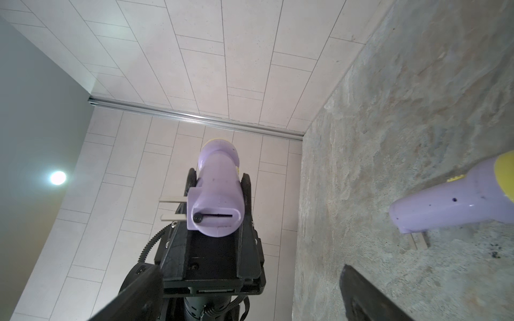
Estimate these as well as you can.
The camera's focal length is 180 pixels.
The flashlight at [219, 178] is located 6.7 cm from the end effector's fingertips.
